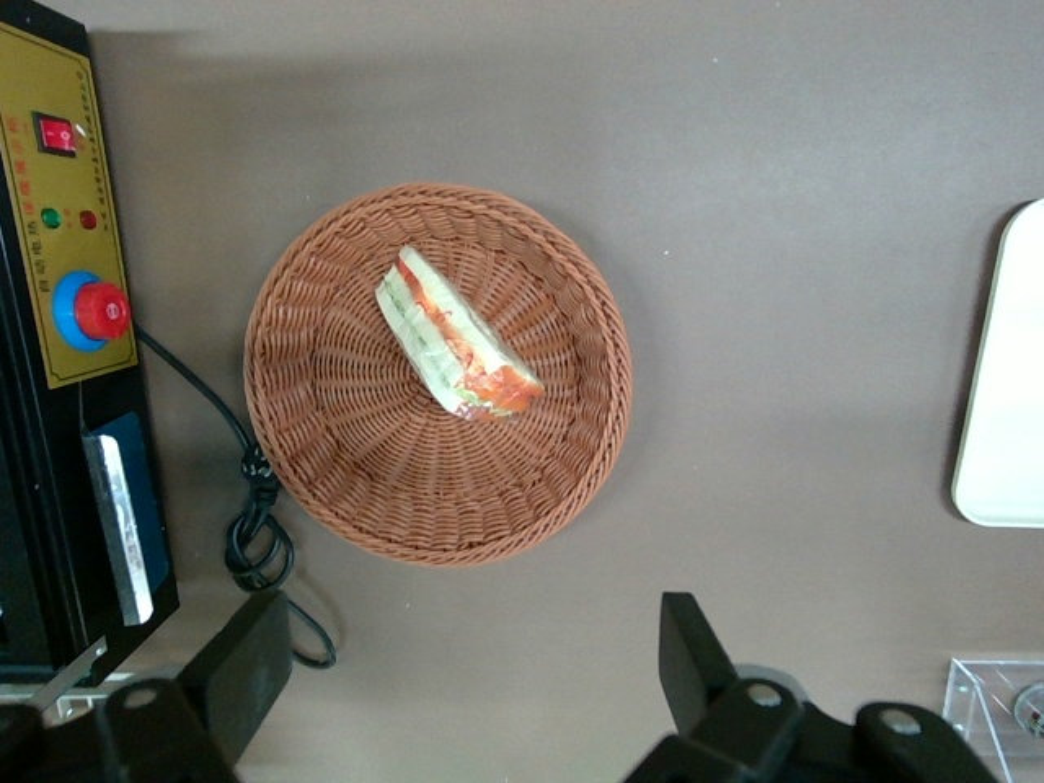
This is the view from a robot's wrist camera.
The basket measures 29 cm across.
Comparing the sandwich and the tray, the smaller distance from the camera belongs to the sandwich.
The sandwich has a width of 5 cm.
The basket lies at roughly 52 cm from the camera.
